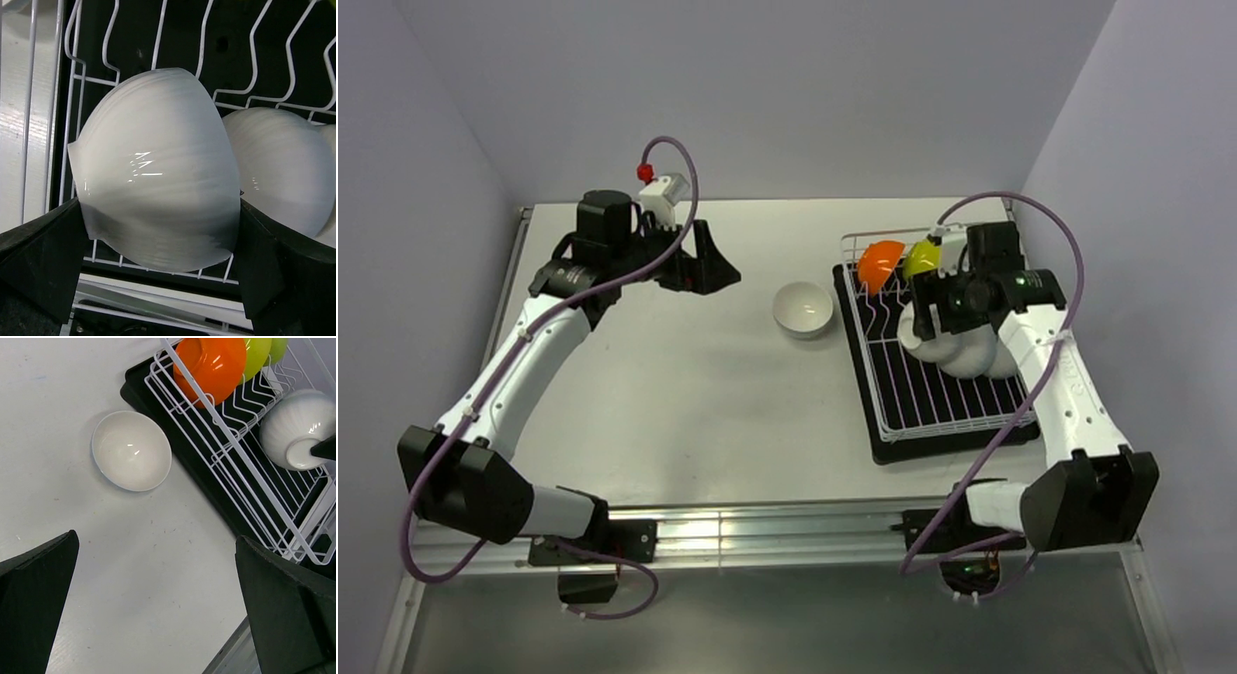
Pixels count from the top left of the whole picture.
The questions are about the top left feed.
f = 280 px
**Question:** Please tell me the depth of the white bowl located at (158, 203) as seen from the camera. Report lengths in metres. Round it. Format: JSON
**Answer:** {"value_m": 0.11}

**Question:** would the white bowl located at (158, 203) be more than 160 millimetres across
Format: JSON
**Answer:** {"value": false}

